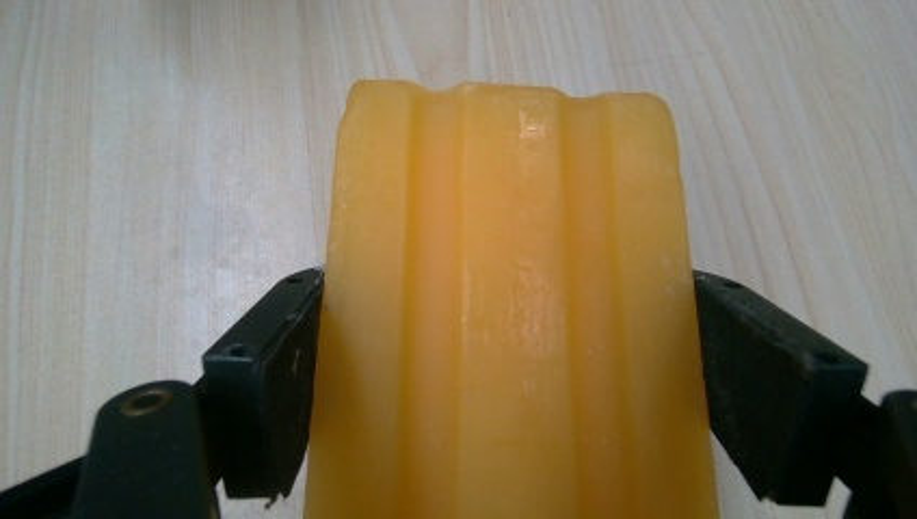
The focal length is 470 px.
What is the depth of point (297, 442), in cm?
7.6
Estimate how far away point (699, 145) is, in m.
0.197
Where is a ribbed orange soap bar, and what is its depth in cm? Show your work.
Pixel: (511, 383)
Edge pixels: (325, 300), (693, 300)
Size in pixels = 693 − 325 = 368 px
Actual size ≈ 6.6 cm
Distance = focal length × actual size ÷ size in pixels = 470 × 6.6 ÷ 368 = 8.4 cm
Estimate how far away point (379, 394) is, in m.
0.079
